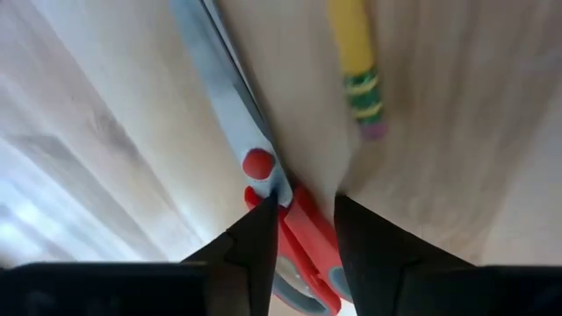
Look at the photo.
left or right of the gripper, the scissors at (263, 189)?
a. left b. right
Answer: a
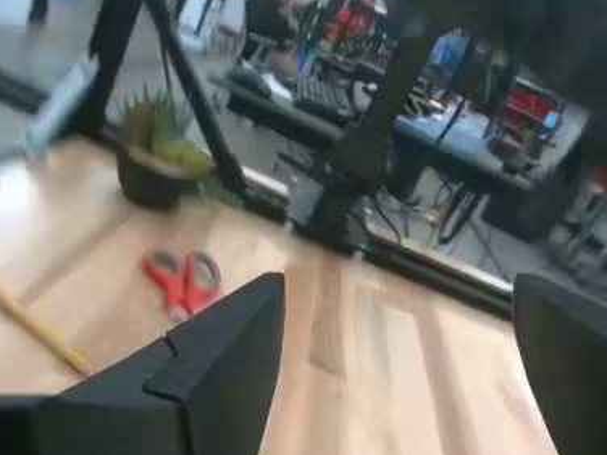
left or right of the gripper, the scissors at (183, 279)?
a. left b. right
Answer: a
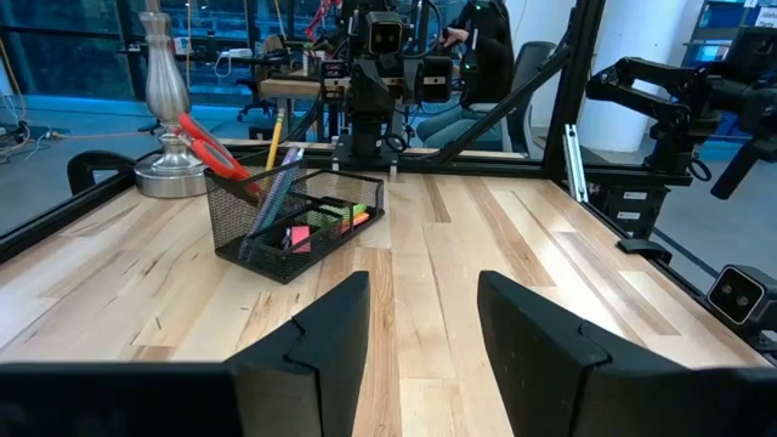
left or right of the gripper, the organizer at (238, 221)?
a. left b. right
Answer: a
